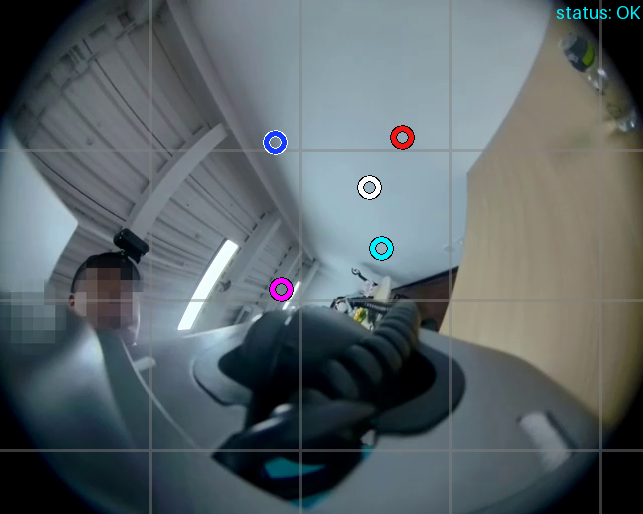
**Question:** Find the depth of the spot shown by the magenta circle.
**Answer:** approx. 3.7 meters

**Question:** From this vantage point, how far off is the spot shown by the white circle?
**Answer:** approx. 1.0 meters

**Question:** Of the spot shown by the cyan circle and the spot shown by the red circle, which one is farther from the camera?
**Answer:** the spot shown by the cyan circle

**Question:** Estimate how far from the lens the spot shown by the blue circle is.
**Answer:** approx. 1.0 meters

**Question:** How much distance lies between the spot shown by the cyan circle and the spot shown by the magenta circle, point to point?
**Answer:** approx. 2.8 meters

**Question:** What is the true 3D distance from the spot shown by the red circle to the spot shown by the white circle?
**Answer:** approx. 0.5 meters

